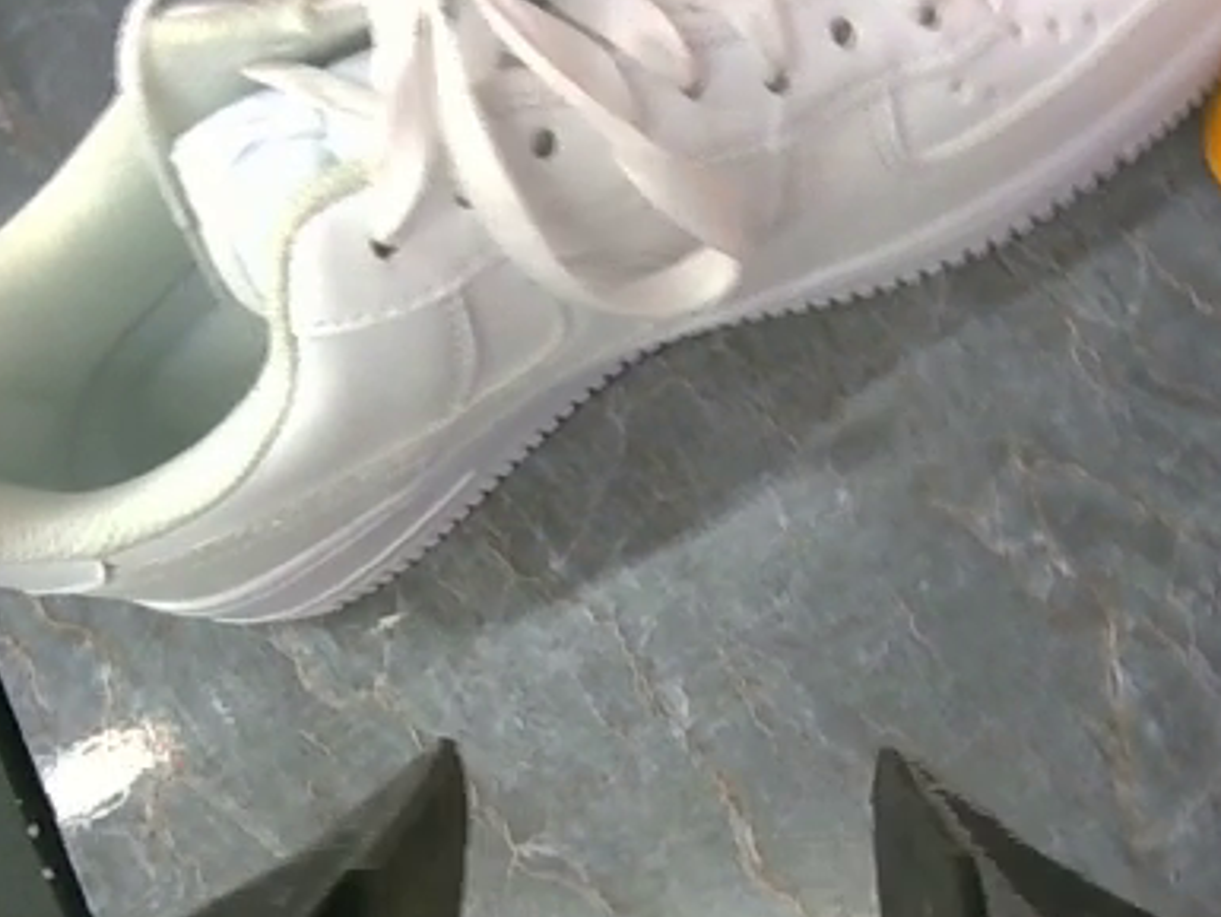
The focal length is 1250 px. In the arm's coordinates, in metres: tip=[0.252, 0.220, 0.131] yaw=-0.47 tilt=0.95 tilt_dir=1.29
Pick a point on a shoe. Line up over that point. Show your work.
Shoe: at (407, 185)
Where the gripper would land: (818, 748)
Error right in the picture ≈ -0.040 m
Error up in the picture ≈ 0.084 m
Picture right, in the arm's axes = (cos(yaw), sin(yaw)) = (cos(-0.47), sin(-0.47)) = (0.892, -0.453)
Picture up, in the arm's axes = (-sin(yaw), cos(yaw)) = (0.453, 0.892)
Move = error right * picture right + error up * picture up = -0.040 * (0.892, -0.453) + 0.084 * (0.453, 0.892) = (0.002, 0.093) m
Goal = tip + move = (0.252, 0.220) + (0.002, 0.093) = (0.254, 0.313) m
Length of the move = sqrt(0.002^2 + 0.093^2) = 0.093 m
Lined up already (within 0.02 m)? 0.093 >= 0.02, so no
